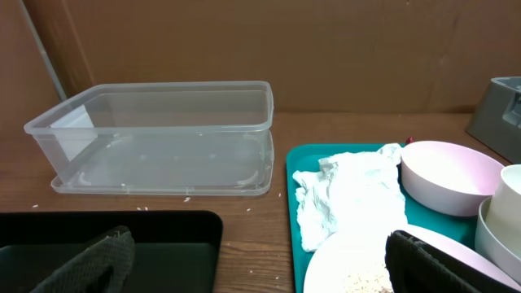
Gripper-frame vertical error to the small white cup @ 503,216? down by 9.0 cm
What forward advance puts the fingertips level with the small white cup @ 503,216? 11.8 cm
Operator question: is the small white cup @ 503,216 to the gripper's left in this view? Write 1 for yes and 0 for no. 0
